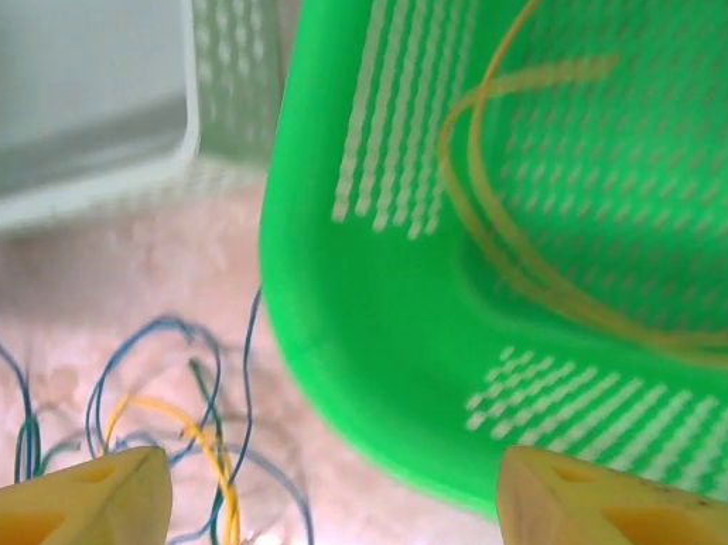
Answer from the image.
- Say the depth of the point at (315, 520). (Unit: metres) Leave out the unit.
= 0.262
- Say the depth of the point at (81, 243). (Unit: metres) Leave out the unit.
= 0.330
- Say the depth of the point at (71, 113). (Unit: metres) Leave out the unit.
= 0.335
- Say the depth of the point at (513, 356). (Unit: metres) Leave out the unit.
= 0.205
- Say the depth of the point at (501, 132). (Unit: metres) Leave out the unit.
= 0.231
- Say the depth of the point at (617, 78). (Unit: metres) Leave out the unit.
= 0.216
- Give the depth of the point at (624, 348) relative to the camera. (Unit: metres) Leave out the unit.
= 0.208
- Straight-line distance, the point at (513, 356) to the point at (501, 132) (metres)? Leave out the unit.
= 0.092
